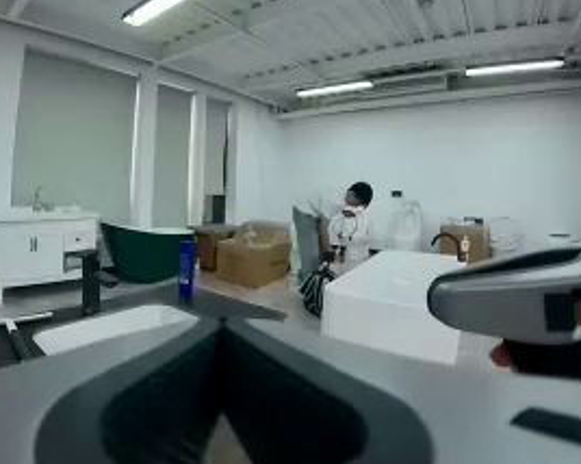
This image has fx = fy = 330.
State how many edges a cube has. A cube has 12 edges.
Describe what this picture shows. A person bends over in a bright white room with bathroom fixtures and cardboard boxes, seen past the dark gripper parts in the foreground.
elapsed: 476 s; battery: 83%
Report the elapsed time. 476 s
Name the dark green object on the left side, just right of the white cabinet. It is a dark green bathtub with a white rim.
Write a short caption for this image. Person bending in a bathroom fixture workspace
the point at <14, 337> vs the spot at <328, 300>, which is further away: the spot at <328, 300>
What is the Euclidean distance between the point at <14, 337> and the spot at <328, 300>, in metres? about 1.59 m
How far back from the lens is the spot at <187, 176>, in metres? about 4.50 m
